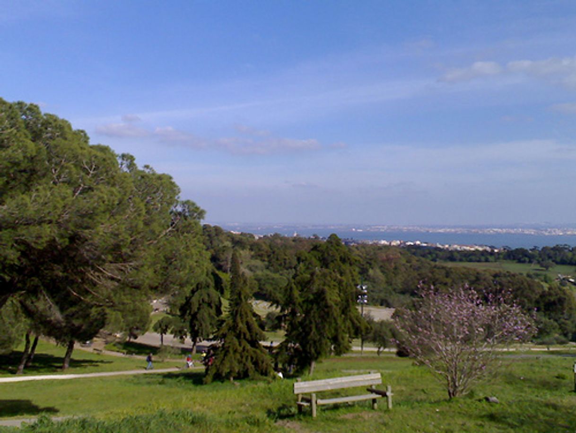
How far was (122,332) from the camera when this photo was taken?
38250 millimetres

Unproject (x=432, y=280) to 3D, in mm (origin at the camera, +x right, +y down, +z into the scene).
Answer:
(20967, 9261, 65500)

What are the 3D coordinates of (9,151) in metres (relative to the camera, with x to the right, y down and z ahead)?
(-5.08, -1.18, 8.20)

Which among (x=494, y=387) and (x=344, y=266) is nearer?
(x=494, y=387)

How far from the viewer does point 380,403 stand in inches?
395

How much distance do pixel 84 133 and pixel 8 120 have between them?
2.69 meters

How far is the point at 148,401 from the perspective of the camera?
47.1 feet

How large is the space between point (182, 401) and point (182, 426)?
174 inches

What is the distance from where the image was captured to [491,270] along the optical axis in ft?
260

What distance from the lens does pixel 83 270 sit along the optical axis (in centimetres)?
1020

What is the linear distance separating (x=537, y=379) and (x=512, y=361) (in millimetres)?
1385

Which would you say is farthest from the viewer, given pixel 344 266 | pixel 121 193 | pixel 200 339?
pixel 200 339

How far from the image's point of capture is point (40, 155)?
9.02 m

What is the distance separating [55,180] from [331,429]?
7199mm

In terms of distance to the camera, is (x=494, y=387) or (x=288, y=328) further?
(x=288, y=328)

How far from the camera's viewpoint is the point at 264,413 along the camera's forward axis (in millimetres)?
9266

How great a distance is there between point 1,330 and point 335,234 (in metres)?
19.6

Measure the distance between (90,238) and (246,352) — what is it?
1249 centimetres

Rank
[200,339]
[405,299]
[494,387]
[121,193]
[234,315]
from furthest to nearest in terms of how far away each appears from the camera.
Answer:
[405,299]
[200,339]
[234,315]
[494,387]
[121,193]

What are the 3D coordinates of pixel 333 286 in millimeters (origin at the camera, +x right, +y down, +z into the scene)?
(2371, 3624, 23375)

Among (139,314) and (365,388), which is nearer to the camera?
(365,388)

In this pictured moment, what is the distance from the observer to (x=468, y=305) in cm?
1135

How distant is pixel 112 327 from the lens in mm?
27203
